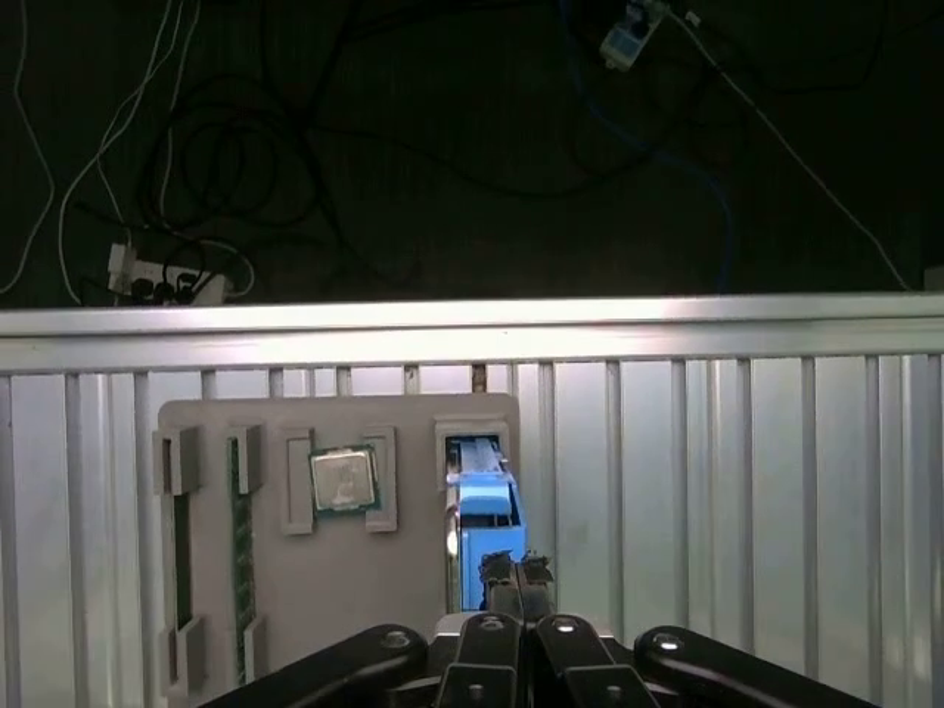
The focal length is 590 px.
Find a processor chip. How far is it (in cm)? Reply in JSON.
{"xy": [342, 471], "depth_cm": 32.1}
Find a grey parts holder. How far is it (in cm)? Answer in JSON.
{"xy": [270, 578], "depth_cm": 33.2}
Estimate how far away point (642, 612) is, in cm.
34.7
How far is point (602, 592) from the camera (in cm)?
34.6
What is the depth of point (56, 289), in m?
1.15
